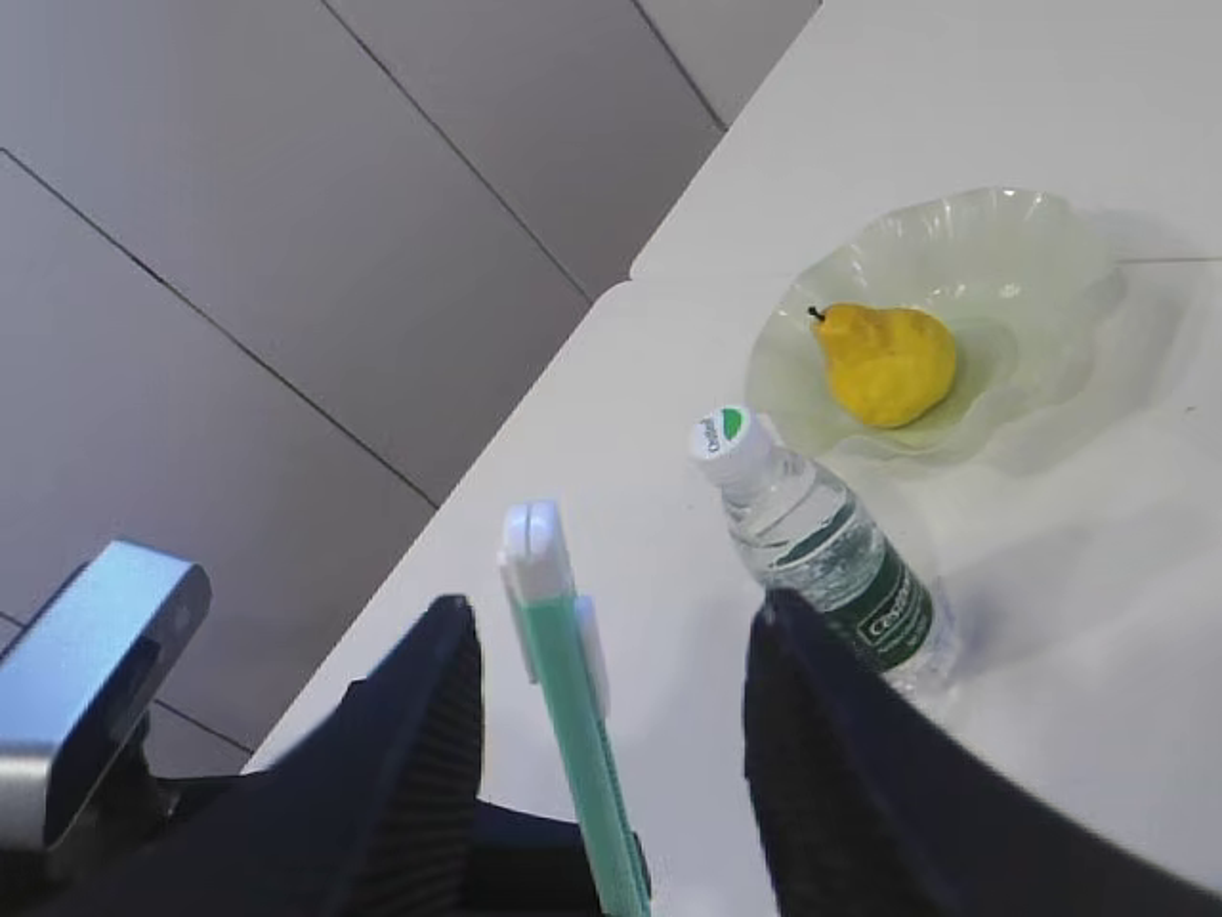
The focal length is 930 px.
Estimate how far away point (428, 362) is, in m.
1.356
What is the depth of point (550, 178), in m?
1.463
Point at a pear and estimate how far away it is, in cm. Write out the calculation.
Location: (884, 363)
Edges: (825, 365), (957, 365)
Apparent size = 957 − 825 = 132 px
Physical size ≈ 7.6 cm
Distance = focal length × physical size / apparent size = 930 × 7.6 / 132 = 53.5 cm
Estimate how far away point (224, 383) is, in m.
1.183
